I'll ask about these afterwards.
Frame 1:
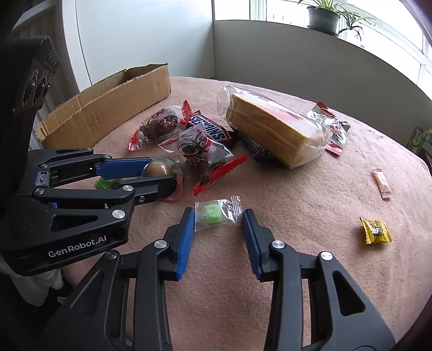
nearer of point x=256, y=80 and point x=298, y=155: Point x=298, y=155
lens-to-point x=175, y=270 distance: 6.5 cm
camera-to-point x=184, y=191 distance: 14.2 cm
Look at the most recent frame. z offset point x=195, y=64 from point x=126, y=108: 39.8 cm
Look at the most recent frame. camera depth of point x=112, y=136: 20.9 cm
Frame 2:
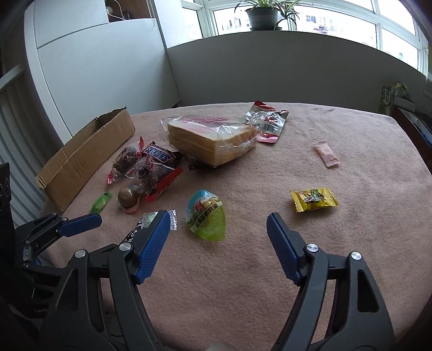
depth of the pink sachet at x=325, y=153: 18.5 cm
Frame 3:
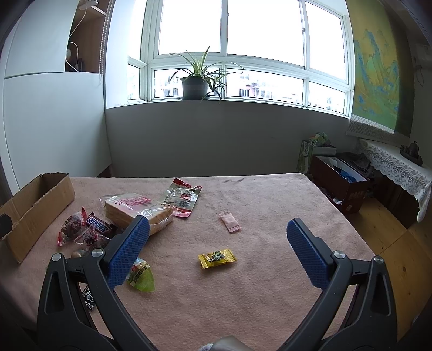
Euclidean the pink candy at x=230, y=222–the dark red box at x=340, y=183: 58.4 cm
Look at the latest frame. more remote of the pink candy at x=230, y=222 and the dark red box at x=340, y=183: The dark red box
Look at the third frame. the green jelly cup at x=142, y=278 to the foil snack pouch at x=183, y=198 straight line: 18.9 cm
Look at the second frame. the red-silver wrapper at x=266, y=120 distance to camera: 25.2 cm
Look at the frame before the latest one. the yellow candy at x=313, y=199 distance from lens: 13.4 cm
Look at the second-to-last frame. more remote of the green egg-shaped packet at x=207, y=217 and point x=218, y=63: Point x=218, y=63
